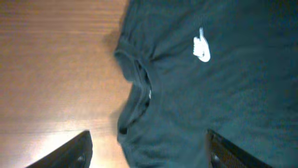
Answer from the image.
Give the sideways, vertical and forward/back distances from the fingertips to the white swoosh logo at column 202, row 45. Answer in a sentence. -> I'd say 85 millimetres right, 21 millimetres up and 179 millimetres forward.
Sideways adjustment for the collar at column 137, row 88? Tell me briefly. -> Probably 20 millimetres left.
How far ahead along the tool axis is the collar at column 137, row 88 from the TCP? Tell me briefly. -> 155 millimetres or so.
